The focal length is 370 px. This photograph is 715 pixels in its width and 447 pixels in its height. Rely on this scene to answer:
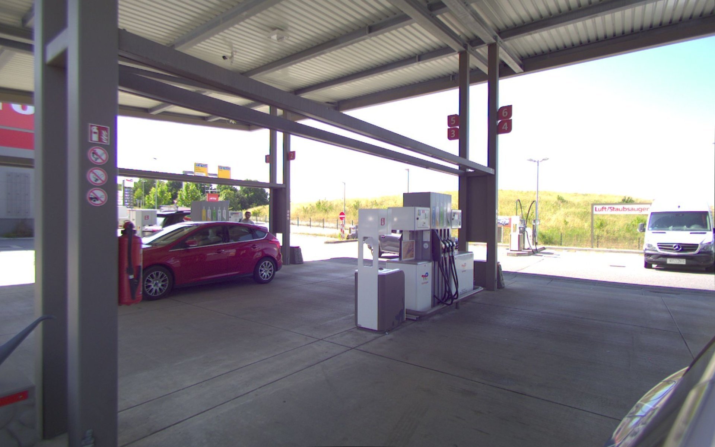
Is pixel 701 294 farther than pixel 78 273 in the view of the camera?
Yes

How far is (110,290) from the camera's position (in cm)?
645

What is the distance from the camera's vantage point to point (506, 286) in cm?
897

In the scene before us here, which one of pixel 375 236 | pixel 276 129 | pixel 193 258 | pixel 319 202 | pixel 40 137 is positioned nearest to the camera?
pixel 276 129

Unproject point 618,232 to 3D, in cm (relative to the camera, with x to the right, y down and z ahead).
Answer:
(2793, 137, 3881)

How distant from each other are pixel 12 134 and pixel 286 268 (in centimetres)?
2181

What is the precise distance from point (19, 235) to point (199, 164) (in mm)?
36638

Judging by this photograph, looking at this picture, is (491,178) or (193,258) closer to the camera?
(193,258)

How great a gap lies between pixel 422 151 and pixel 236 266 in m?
4.94

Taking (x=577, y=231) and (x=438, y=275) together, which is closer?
(x=438, y=275)

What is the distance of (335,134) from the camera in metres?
4.97

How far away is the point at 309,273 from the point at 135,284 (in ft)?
16.3

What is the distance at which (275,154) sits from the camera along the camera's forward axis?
13158 mm

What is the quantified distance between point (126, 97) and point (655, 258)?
16.4 meters

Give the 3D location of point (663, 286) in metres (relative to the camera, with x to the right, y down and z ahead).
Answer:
(7.81, 1.63, 9.30)

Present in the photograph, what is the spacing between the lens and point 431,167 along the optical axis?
748 centimetres

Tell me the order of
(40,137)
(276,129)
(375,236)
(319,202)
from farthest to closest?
(319,202) → (40,137) → (375,236) → (276,129)

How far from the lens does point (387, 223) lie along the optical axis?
207 inches

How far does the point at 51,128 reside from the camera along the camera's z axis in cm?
2341

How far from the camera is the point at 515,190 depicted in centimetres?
6538

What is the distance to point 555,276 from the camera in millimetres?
10652

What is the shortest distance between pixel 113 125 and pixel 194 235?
708 centimetres

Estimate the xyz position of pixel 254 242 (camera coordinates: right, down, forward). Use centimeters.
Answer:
(-232, 53, 872)
